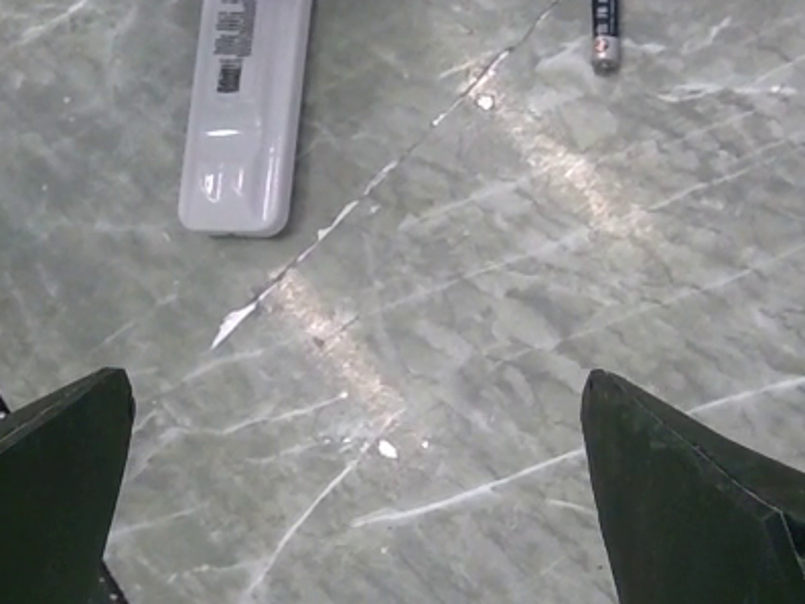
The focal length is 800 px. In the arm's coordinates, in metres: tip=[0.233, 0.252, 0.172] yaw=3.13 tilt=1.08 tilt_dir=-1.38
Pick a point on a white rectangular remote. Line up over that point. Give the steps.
White rectangular remote: pixel (242, 124)
Going straight down, the gripper lands at: (523, 409)
Gap right in the picture ≈ -0.107 m
Gap up in the picture ≈ 0.117 m
Picture right, in the arm's axes = (cos(yaw), sin(yaw)) = (cos(3.13), sin(3.13)) = (-1.000, 0.012)
Picture up, in the arm's axes = (-sin(yaw), cos(yaw)) = (-0.012, -1.000)
Move = gap right * picture right + gap up * picture up = -0.107 * (-1.000, 0.012) + 0.117 * (-0.012, -1.000) = (0.106, -0.118) m
Goal = tip + move = (0.233, 0.252) + (0.106, -0.118) = (0.339, 0.134) m
Distance to move = sqrt(0.106^2 + (-0.118)^2) = 0.159 m
Lined up before moving (within 0.02 m)? 0.159 >= 0.02, so no
